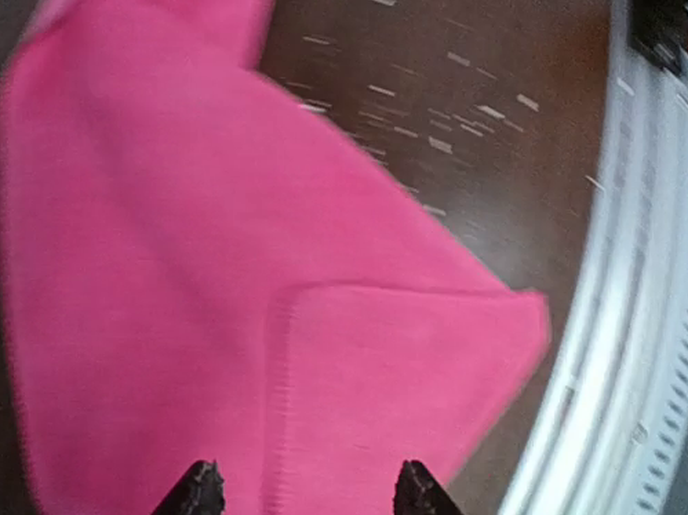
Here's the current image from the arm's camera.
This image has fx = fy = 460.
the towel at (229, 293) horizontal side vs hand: left
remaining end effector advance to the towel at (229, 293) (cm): 12.2
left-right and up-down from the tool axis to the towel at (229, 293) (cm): left by 3.6 / down by 2.2
